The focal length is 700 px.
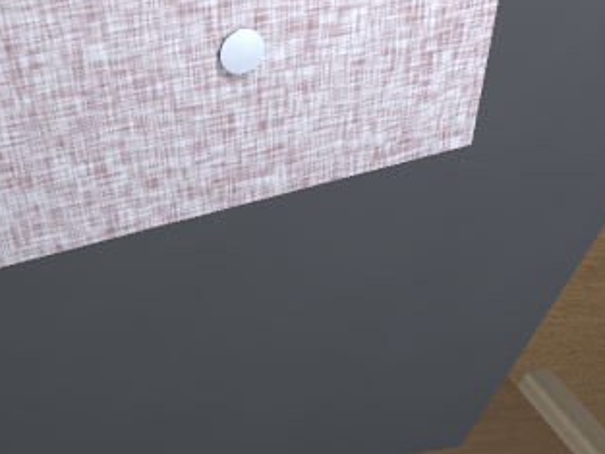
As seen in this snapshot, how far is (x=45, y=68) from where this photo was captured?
27.7cm

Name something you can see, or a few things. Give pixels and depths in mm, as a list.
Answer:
- coin (242, 51): 310 mm

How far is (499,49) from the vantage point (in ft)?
1.245

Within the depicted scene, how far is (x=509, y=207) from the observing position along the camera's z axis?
1.527 feet

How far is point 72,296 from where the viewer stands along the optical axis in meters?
0.357
